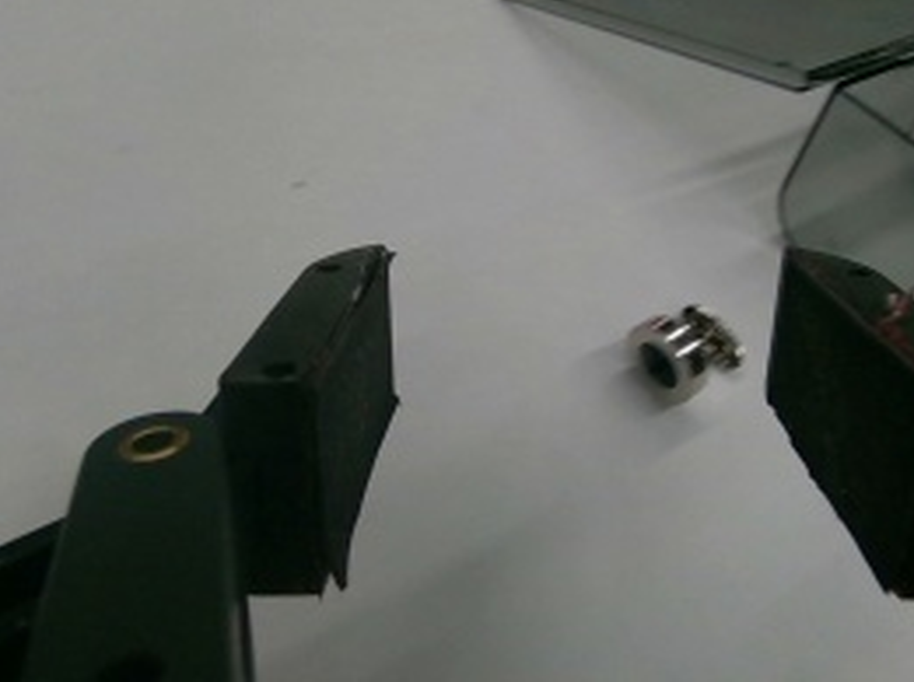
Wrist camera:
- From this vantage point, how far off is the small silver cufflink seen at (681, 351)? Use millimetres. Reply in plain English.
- Relative to the camera, the small silver cufflink seen at (681, 351) sits at a depth of 151 millimetres.
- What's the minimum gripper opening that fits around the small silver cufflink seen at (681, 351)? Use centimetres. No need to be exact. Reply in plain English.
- The true width of the small silver cufflink seen at (681, 351) is 2 centimetres.
